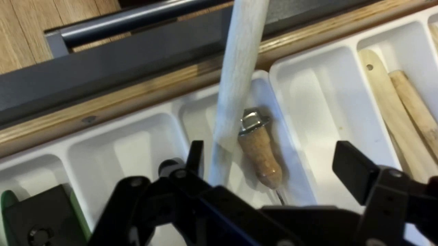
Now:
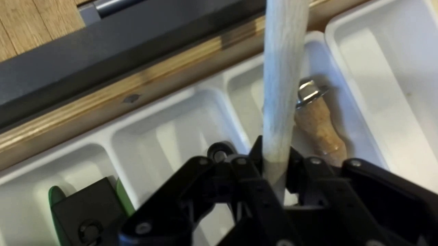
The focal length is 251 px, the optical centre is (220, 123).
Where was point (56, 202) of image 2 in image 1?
[8, 206]
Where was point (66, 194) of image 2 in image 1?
[19, 199]
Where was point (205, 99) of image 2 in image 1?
[161, 120]
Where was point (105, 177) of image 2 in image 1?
[60, 185]
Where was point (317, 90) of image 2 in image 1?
[259, 120]
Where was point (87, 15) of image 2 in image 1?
[52, 41]
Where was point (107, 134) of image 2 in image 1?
[64, 146]
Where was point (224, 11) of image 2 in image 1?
[173, 57]
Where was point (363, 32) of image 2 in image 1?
[307, 72]
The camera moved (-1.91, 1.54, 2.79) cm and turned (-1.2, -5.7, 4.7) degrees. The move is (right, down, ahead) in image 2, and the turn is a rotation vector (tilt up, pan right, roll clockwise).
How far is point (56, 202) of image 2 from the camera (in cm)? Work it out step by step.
In image 1: (8, 206)
Lens distortion: small
Corrected for the turn = (8, 206) rotated by (1.2, 5.7, -4.7) degrees = (55, 209)
Shift in y = 209 − 202 = 7 px, too small to triangulate
Estimated depth ≈ 20.0 cm
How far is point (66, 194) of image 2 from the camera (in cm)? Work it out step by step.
In image 1: (19, 199)
Lens distortion: small
Corrected for the turn = (19, 199) rotated by (1.2, 5.7, -4.7) degrees = (64, 202)
Shift in y = 202 − 194 = 8 px, too small to triangulate
Estimated depth ≈ 21.0 cm
